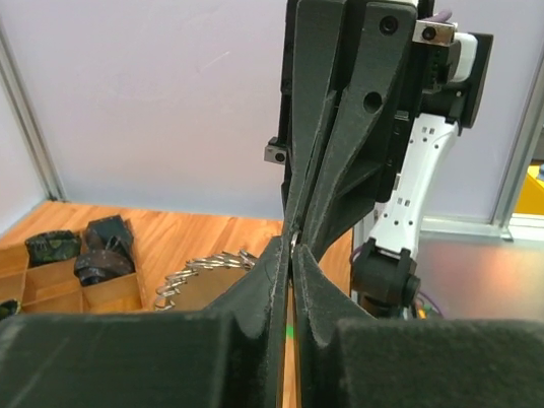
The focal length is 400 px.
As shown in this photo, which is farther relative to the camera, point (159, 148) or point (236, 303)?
point (159, 148)

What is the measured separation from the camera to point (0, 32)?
0.790 metres

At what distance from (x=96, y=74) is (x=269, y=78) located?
354 mm

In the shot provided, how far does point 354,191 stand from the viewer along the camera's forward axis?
20.6 centimetres

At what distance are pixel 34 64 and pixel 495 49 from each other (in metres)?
0.877

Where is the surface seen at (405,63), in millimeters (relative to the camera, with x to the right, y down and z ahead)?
(59, -62, 170)

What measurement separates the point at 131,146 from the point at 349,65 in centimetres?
78.6

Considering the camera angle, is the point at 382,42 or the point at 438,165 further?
the point at 438,165

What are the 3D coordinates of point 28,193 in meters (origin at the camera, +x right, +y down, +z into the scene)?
(-0.555, -0.024, 0.925)

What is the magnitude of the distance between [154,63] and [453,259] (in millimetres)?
675

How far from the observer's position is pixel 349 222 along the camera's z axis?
0.650 ft

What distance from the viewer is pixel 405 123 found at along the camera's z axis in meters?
0.194

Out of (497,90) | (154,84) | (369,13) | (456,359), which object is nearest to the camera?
(456,359)

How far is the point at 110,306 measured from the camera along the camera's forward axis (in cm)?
65.1

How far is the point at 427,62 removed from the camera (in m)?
0.188

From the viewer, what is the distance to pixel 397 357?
0.105ft

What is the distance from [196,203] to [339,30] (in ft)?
2.586

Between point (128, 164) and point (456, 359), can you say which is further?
point (128, 164)

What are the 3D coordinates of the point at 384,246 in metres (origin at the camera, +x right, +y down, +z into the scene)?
(0.148, 0.055, 0.515)

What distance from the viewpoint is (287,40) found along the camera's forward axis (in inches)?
7.56

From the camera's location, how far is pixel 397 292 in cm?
49.4

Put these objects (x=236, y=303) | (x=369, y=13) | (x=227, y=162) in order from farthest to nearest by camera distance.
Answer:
1. (x=227, y=162)
2. (x=369, y=13)
3. (x=236, y=303)

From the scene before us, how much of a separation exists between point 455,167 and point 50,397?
2.695ft
